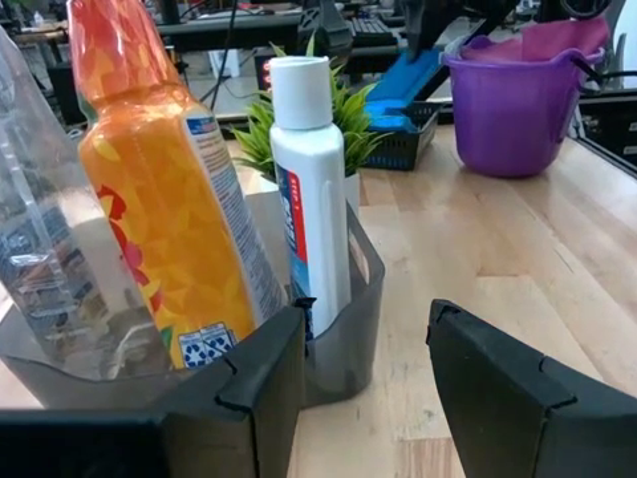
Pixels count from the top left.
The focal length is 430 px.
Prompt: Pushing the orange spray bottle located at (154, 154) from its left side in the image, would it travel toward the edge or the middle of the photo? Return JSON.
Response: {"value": "the middle"}

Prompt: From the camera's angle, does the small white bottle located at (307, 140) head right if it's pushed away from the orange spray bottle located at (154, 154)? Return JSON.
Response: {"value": "yes"}

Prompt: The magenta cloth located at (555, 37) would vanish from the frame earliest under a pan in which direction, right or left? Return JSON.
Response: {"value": "left"}

